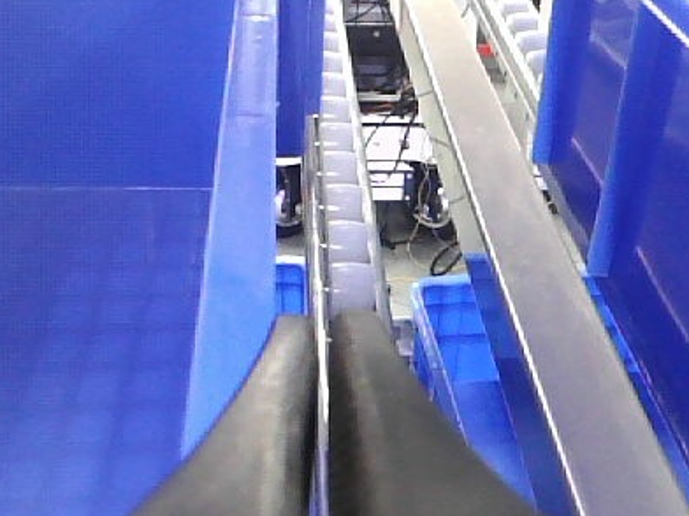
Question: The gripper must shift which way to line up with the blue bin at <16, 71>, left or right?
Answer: left

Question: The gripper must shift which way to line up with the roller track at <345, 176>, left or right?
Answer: right

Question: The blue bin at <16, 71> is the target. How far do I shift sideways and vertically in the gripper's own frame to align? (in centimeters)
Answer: 15.3 centimeters left and 5.0 centimeters down

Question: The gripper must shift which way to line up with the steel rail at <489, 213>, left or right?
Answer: right

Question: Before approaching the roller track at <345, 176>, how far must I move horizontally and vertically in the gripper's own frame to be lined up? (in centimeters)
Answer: 1.7 centimeters right and 13.2 centimeters down

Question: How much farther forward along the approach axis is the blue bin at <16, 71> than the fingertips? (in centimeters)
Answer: 32.7 centimeters

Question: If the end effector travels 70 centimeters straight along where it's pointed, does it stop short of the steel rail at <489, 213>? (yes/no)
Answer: no

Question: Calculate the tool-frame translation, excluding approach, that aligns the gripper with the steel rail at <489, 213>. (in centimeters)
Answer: 8.3 centimeters right and 11.0 centimeters down

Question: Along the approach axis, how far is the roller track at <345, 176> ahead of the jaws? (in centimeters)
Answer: 37.9 centimeters

